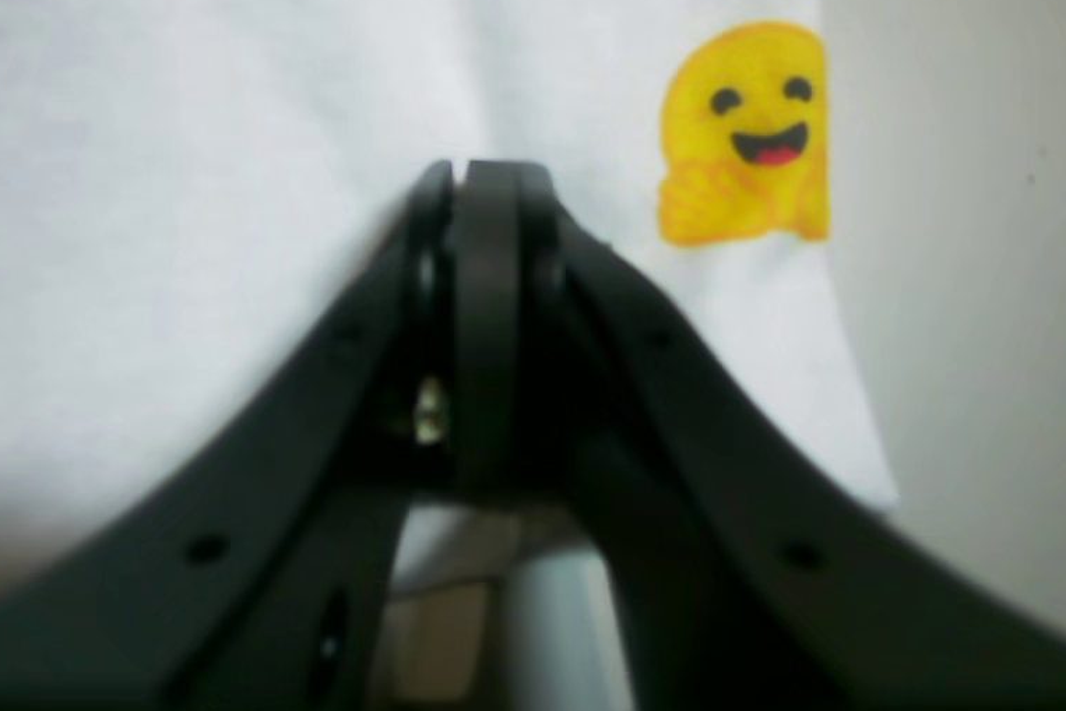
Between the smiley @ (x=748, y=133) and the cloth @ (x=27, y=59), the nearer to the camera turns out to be the cloth.
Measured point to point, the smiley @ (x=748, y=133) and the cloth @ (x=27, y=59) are 5 inches apart.
